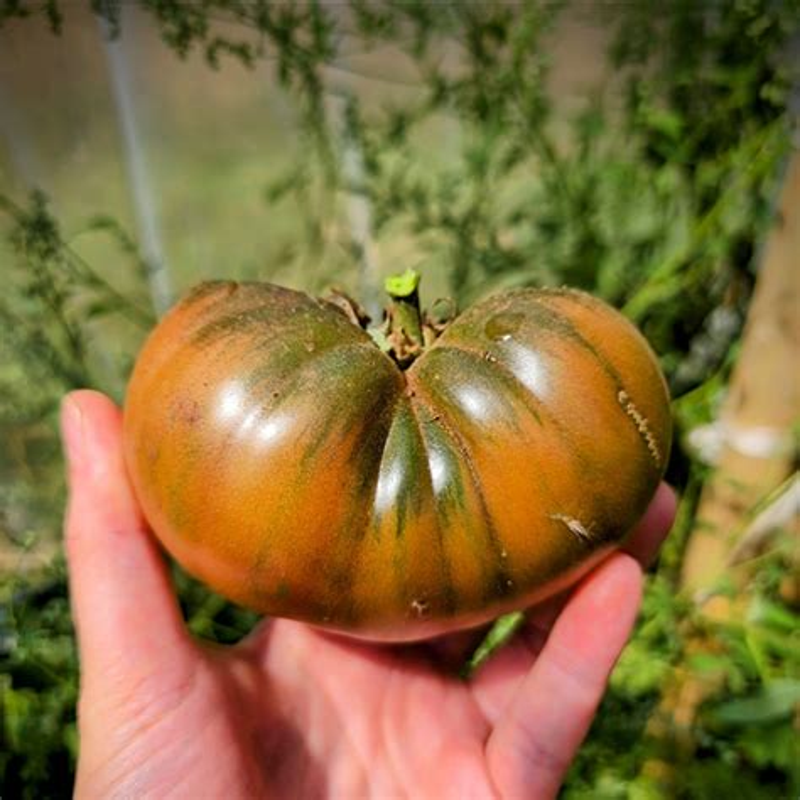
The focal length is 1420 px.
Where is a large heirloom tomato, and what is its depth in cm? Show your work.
Location: (394, 454)
Edges: (125, 454), (667, 454)
Apparent span = 667 - 125 = 542 px
True span ≈ 11.3 cm
Depth = focal length * true span / apparent span = 1420 * 11.3 / 542 = 29.6 cm
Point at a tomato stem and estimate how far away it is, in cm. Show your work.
Location: (404, 318)
Edges: (404, 272), (407, 365)
Apparent span = sqrt((407 - 404)^2 + (365 - 272)^2) = 93 px
True span ≈ 2.1 cm
Depth = focal length * true span / apparent span = 1420 * 2.1 / 93 = 32.1 cm
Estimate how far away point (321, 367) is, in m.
0.30
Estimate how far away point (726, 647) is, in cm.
41.4
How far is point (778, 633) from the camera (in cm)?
40.6
